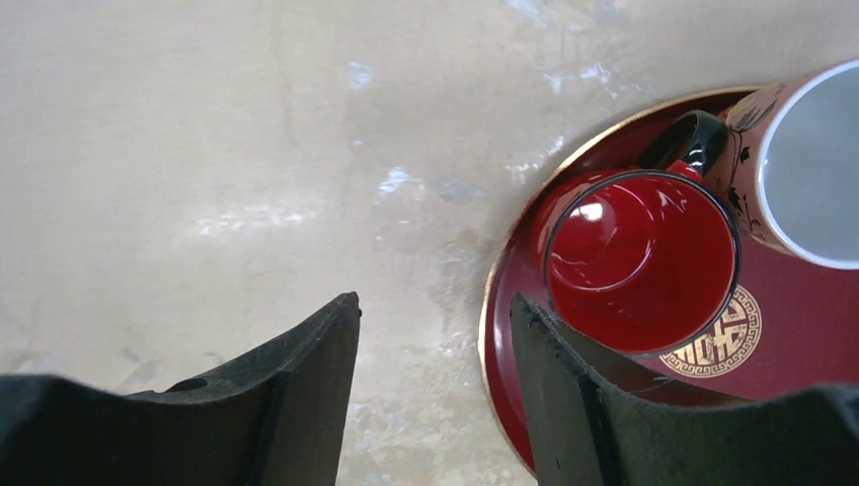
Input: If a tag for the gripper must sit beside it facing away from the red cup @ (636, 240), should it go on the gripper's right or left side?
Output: left
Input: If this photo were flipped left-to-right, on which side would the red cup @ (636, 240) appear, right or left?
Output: left
